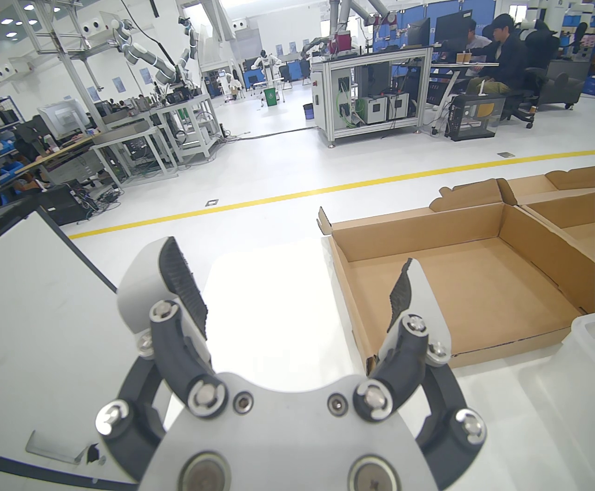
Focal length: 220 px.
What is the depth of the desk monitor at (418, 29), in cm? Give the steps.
Physical span ≈ 25.9 cm
Endpoints: (418, 20), (418, 44)
Apparent span = 44 - 20 = 24 px
Depth = focal length * physical span / apparent span = 220 * 25.9 / 24 = 237.4 cm
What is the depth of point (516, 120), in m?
2.71
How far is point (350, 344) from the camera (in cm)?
30.7
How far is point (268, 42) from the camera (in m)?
5.30
